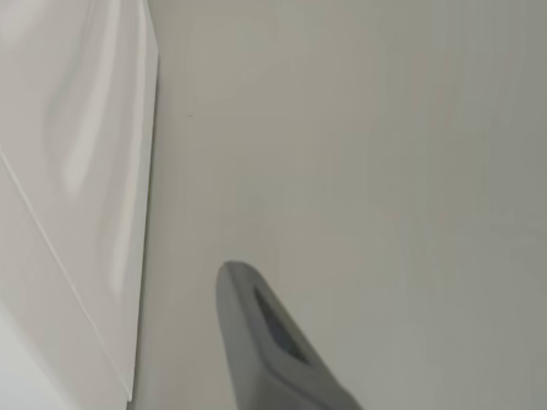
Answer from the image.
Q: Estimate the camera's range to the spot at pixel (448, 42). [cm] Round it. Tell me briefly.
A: The camera is separated from the spot at pixel (448, 42) by 58 centimetres.
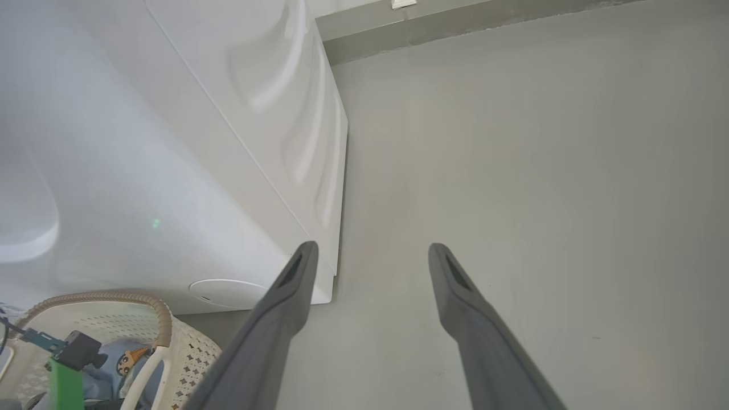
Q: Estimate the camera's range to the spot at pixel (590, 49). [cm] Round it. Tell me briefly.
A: The camera is separated from the spot at pixel (590, 49) by 59 centimetres.
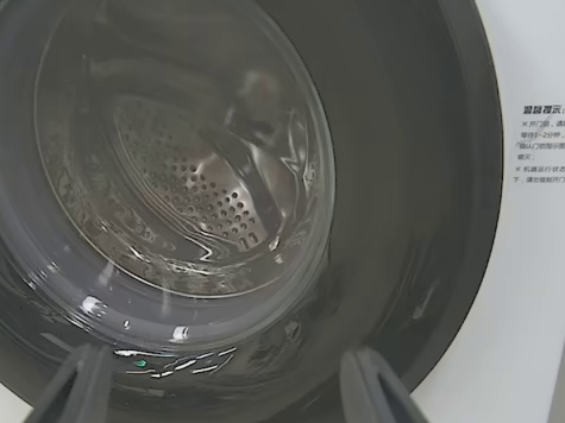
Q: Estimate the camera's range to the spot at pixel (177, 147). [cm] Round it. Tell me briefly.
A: The camera is separated from the spot at pixel (177, 147) by 44 centimetres.
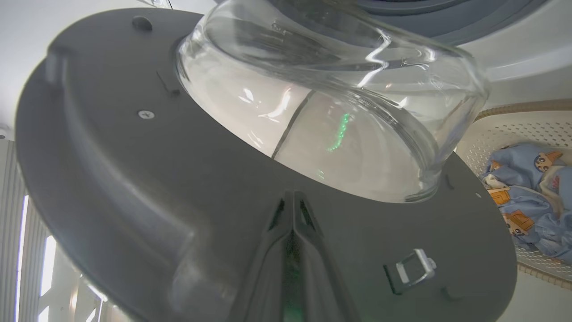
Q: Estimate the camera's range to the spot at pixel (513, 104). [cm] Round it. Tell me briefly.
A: The camera is separated from the spot at pixel (513, 104) by 33 centimetres.
